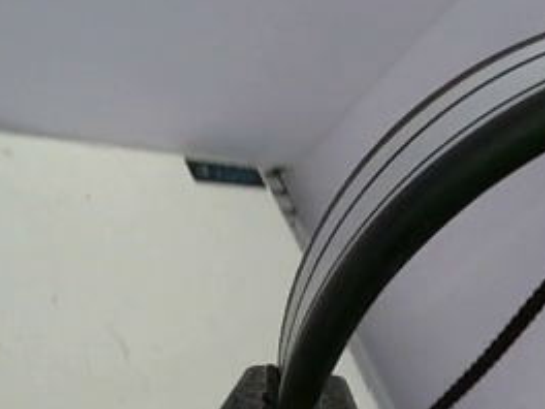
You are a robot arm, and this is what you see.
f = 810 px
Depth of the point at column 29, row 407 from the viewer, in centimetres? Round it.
Looks like 60 centimetres.

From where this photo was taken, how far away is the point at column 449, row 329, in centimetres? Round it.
Estimated at 86 centimetres.

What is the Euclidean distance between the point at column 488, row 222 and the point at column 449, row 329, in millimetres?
approx 125 millimetres

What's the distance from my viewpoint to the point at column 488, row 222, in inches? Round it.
About 33 inches.

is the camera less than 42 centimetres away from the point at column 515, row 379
No.

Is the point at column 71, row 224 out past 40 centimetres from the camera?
Yes.

